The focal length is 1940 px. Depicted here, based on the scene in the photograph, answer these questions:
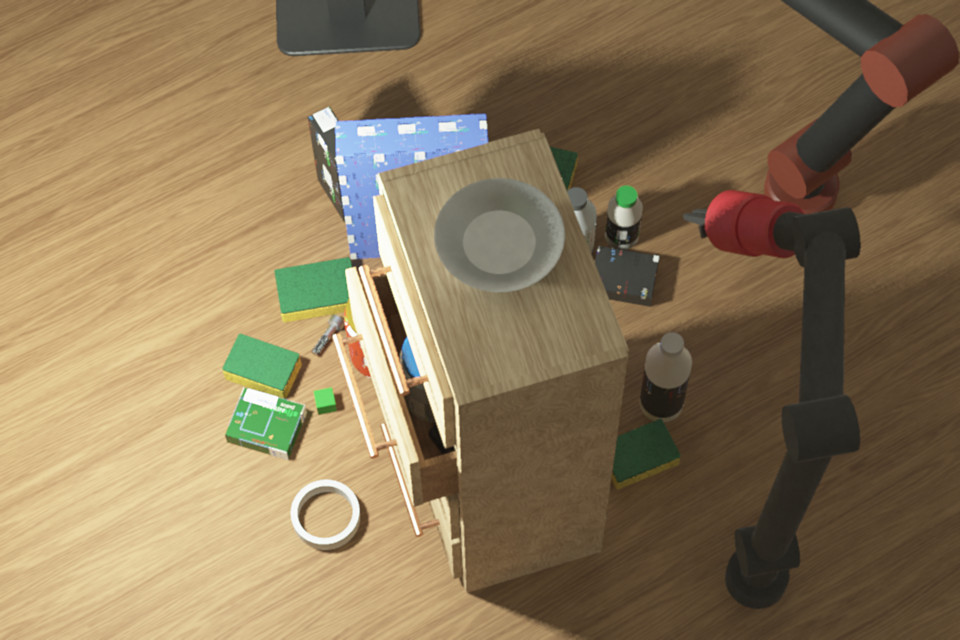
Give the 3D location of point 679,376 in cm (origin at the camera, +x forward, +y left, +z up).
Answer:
(256.1, -26.4, -7.5)

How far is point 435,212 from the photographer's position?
2.137 metres

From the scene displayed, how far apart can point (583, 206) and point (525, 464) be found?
1.807 ft

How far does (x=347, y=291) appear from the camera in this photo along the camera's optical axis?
2.741 m

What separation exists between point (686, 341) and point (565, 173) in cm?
31.0

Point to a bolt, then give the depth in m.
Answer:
(333,326), 2.734 m

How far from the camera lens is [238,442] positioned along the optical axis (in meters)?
2.658

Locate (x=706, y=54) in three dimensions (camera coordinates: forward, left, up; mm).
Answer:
(2956, -346, 405)

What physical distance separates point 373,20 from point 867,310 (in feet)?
2.860

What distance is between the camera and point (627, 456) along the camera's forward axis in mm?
2626

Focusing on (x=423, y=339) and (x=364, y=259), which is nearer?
(x=423, y=339)

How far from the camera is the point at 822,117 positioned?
2620 mm

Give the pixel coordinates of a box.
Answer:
[265, 423]

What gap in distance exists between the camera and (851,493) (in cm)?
263.2

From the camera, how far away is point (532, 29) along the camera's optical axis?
9.775ft

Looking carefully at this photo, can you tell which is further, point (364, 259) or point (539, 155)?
point (364, 259)

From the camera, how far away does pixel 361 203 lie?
8.728 ft

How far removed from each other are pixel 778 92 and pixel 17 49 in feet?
3.817

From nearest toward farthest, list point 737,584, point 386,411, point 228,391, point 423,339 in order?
1. point 423,339
2. point 386,411
3. point 737,584
4. point 228,391
